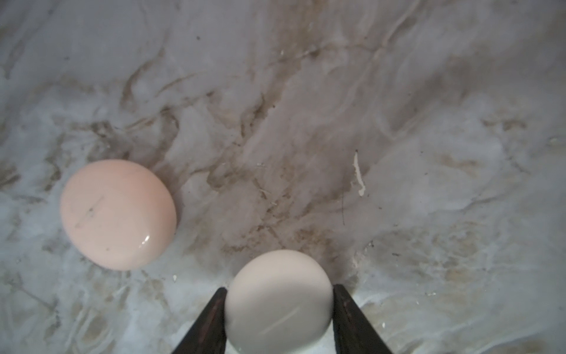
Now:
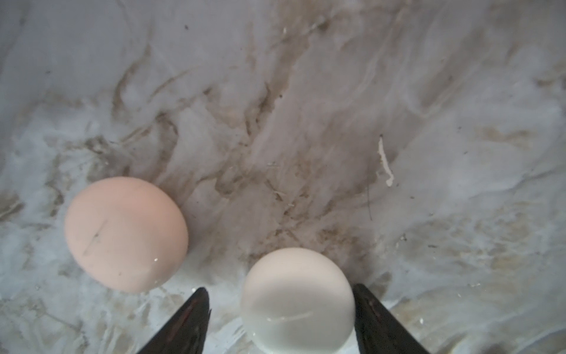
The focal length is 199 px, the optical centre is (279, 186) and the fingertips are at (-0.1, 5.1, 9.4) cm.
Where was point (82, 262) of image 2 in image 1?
[72, 234]
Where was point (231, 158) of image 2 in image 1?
[224, 155]
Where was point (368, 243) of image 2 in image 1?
[339, 246]
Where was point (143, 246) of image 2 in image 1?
[134, 226]
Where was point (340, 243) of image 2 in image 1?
[315, 243]
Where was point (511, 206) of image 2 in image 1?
[462, 224]
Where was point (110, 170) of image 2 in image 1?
[111, 153]
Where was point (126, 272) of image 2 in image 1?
[113, 248]
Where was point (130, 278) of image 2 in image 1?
[117, 255]
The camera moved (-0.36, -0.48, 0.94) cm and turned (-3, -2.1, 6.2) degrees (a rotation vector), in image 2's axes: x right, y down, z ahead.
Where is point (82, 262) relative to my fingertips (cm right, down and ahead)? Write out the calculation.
In image 1: (72, 234)
Lens distortion: small, but non-square pixels can throw off triangulation
Estimated depth ~ 8.4 cm
Right of the camera ~ -8.3 cm
Down from the camera ~ 2.9 cm
Offset = (right, down, depth) - fingertips = (-8.3, 2.9, 8.4) - (-0.1, 5.1, 9.4) = (-8.2, -2.2, -1.0) cm
Between the fingers? no
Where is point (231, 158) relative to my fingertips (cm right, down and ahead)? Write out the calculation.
In image 1: (224, 155)
Lens distortion: small
Without the rotation = (224, 155) rotated by (3, 2.1, -6.2) degrees = (228, 150)
Disparity in y = 150 - 158 = -8 px, too small to triangulate
Estimated depth ~ 8.5 cm
Right of the camera = (x - centre x) * depth / focal length = (231 - 279) * 8.5 / 199 = -2.1 cm
Down from the camera = (y - centre y) * depth / focal length = (158 - 186) * 8.5 / 199 = -1.2 cm
Offset = (right, down, depth) - fingertips = (-2.1, -1.2, 8.5) - (-0.1, 5.1, 9.4) = (-2.0, -6.3, -0.9) cm
Between the fingers? no
